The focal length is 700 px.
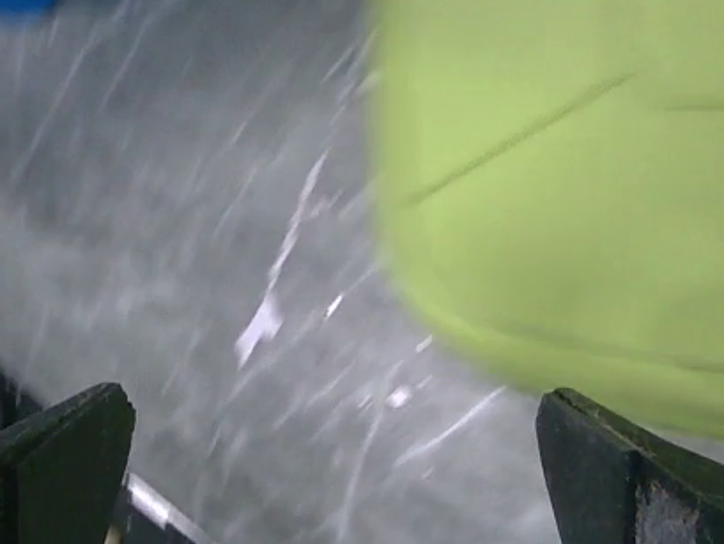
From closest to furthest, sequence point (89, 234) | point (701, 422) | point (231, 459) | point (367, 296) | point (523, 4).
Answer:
point (701, 422) < point (523, 4) < point (367, 296) < point (231, 459) < point (89, 234)

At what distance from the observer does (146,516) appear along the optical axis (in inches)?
15.75

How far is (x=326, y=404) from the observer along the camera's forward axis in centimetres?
33.9

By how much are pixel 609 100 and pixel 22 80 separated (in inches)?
13.21

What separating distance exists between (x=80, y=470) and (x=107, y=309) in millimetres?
302

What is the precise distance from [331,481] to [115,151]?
0.705ft

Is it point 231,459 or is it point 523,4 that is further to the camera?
point 231,459

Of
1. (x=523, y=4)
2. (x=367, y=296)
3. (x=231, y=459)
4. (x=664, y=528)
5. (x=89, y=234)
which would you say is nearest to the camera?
(x=664, y=528)

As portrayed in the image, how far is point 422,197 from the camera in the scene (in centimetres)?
30.9

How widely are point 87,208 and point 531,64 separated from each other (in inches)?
10.22

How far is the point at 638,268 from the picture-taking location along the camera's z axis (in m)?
0.270

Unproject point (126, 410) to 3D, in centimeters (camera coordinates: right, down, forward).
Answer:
(-5.0, 2.9, 14.5)

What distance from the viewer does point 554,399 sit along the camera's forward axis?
14.1 cm

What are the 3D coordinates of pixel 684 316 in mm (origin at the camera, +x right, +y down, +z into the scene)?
(123, 17, 264)

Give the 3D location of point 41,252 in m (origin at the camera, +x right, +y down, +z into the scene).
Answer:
(-0.195, -0.012, 0.423)

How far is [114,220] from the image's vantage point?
1.290 feet

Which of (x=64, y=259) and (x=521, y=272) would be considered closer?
(x=521, y=272)

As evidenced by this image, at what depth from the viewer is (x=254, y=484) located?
14.28 inches

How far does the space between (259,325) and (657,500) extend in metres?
0.276

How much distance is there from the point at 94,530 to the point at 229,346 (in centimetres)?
24.0

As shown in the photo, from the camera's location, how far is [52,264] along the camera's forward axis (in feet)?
1.376

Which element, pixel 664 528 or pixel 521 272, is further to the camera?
pixel 521 272

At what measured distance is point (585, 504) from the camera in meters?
0.121
